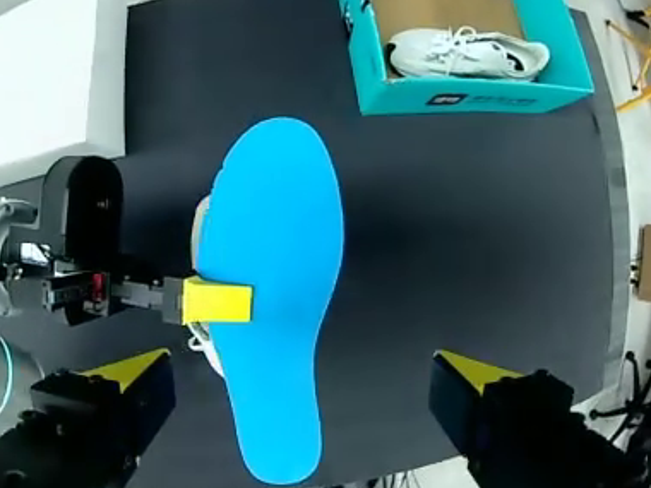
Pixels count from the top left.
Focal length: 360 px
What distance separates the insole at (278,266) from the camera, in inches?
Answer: approx. 8.2in
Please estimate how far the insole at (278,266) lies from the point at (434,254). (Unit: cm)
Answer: approx. 44.0cm
